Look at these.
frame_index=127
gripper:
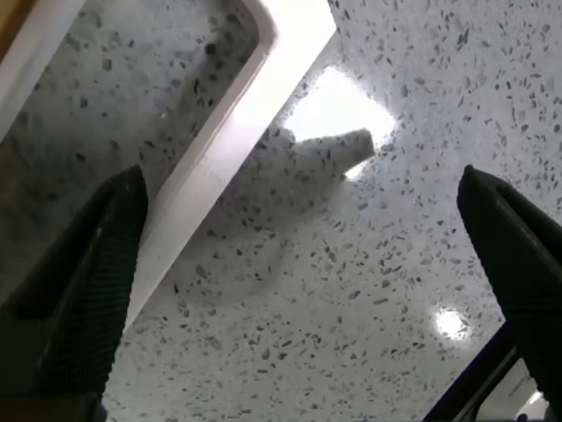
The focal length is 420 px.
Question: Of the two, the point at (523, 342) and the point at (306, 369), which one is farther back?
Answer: My answer is the point at (306, 369).

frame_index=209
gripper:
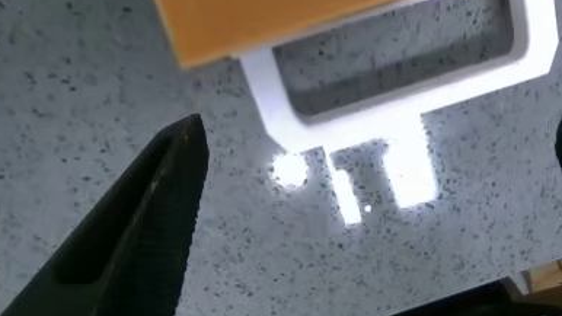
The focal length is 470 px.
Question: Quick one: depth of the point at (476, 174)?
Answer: It's roughly 0.263m from the lens.

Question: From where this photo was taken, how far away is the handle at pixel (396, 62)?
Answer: The camera is 0.244m from the handle at pixel (396, 62).

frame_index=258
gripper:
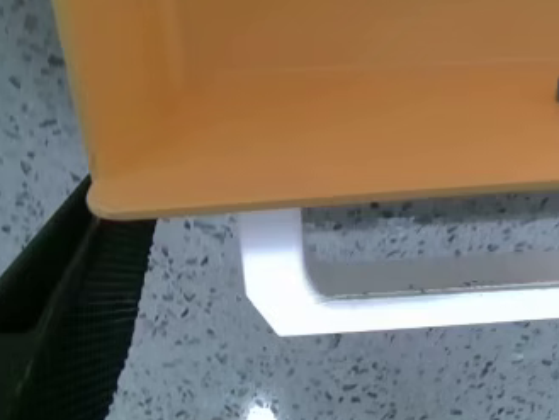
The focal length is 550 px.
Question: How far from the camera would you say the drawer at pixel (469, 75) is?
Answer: 0.126m, roughly.

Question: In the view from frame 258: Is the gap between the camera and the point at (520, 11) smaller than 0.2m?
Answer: yes

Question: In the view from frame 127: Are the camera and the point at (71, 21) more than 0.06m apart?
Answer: yes

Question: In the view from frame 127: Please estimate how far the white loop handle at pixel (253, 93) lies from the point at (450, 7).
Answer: Around 0.086m.

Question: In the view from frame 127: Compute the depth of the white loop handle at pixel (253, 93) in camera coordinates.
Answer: Roughly 0.101m from the viewpoint.

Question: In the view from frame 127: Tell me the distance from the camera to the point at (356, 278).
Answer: I'd estimate 0.169m.

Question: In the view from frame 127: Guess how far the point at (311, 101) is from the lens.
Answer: 0.140m from the camera.

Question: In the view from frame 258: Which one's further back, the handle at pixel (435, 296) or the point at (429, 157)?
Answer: It's the handle at pixel (435, 296).

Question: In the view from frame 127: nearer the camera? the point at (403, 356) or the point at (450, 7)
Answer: Should be the point at (450, 7).

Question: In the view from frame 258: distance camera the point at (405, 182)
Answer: The camera is 0.083m from the point at (405, 182).

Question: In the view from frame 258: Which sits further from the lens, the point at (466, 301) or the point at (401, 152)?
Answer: The point at (466, 301) is further away.

